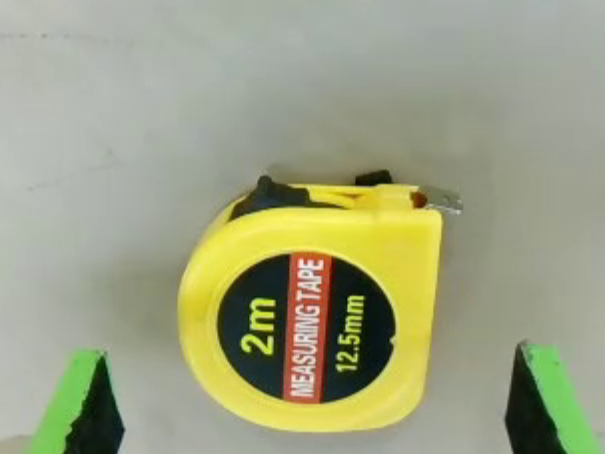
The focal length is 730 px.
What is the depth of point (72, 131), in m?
0.166
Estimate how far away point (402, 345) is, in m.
0.155
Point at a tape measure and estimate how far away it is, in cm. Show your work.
Location: (308, 319)
Opposite edges: (187, 270), (429, 321)
Size in pixels = sqrt((429 - 187)^2 + (321 - 270)^2) = 247 px
Physical size ≈ 5.4 cm
Distance from the camera = focal length * physical size / size in pixels = 730 * 5.4 / 247 = 16.0 cm
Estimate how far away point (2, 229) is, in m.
0.174
